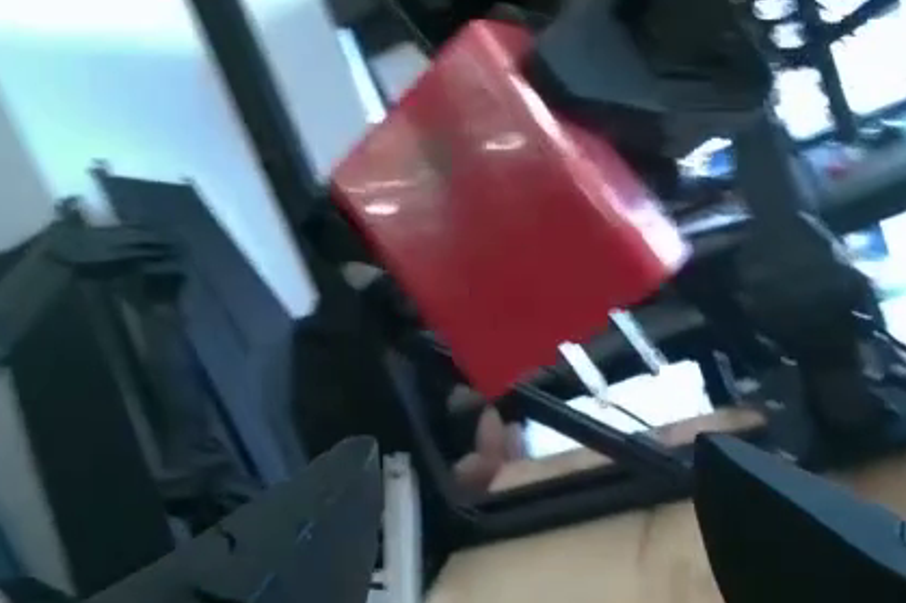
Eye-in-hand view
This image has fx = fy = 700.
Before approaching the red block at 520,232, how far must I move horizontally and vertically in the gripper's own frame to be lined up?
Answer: Left: 0.004 metres, up: 0.029 metres.
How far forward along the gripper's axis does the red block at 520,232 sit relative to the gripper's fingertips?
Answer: 0.030 metres.
